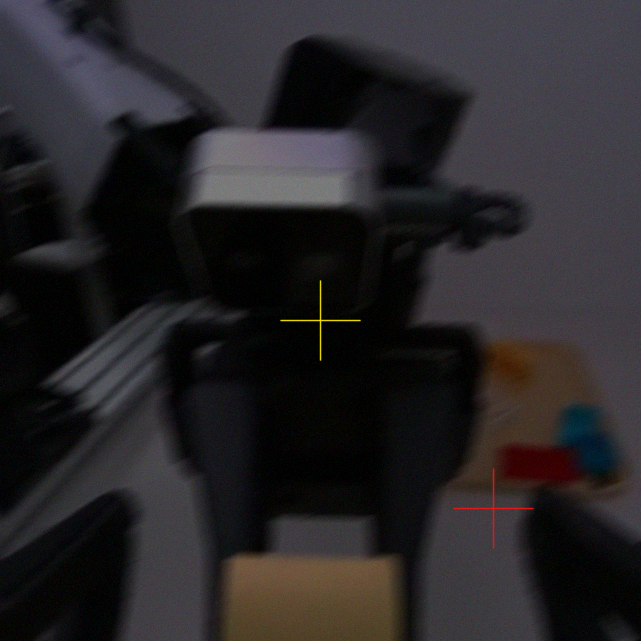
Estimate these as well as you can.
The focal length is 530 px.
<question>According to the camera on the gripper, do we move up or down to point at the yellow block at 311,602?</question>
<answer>Down</answer>
